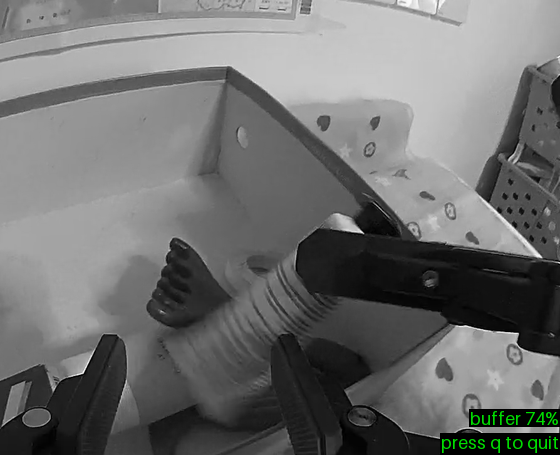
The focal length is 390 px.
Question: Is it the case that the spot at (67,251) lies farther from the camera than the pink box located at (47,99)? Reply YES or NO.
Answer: YES.

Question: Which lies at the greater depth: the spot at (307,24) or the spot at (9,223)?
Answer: The spot at (307,24) is farther.

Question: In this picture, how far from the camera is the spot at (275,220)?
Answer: It's 28.4 cm away.

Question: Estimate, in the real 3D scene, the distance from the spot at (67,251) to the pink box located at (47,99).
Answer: That's roughly 11.2 cm.

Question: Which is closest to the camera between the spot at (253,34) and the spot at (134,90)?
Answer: the spot at (134,90)

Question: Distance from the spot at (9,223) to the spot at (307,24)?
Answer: Around 32.4 cm.

